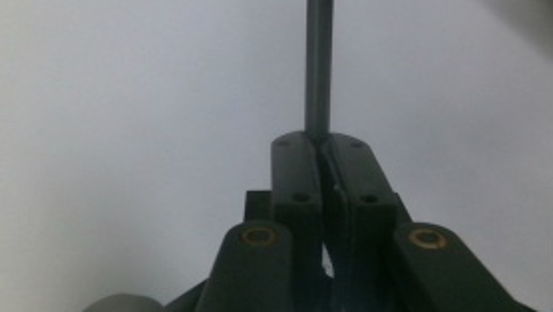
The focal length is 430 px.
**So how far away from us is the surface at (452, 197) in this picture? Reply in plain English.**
Looks like 15.2 cm.

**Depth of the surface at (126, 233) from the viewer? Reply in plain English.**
Roughly 17.5 cm from the viewpoint.

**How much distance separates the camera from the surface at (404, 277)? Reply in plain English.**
It's about 6.5 cm away.

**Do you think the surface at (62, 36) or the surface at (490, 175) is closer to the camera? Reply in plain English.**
Closer: the surface at (490, 175)

